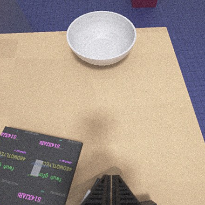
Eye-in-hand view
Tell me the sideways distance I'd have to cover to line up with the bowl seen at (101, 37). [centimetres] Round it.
Should be 2 centimetres to the left.
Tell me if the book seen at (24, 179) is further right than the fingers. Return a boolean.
false
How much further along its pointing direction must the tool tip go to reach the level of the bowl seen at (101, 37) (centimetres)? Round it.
Still 24 centimetres.
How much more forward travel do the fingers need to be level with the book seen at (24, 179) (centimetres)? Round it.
Around 7 centimetres forward.
